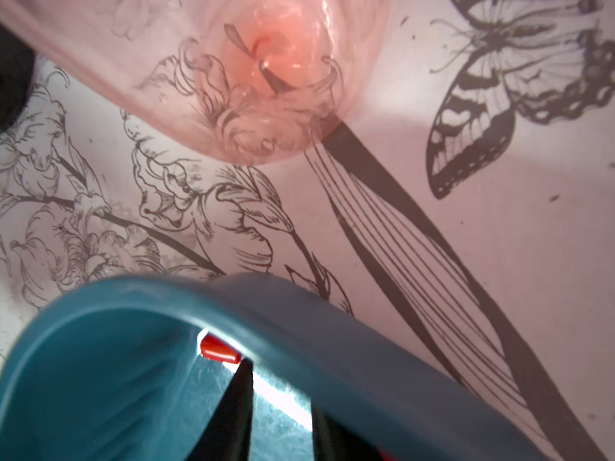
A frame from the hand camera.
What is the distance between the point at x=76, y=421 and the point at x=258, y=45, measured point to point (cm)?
~15 cm
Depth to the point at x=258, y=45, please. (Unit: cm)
~11 cm
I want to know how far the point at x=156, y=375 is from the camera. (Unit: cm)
~11 cm
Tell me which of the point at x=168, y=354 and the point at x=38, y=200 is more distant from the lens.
the point at x=38, y=200
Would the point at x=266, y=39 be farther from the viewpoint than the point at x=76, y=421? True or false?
true
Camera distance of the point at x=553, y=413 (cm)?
~9 cm
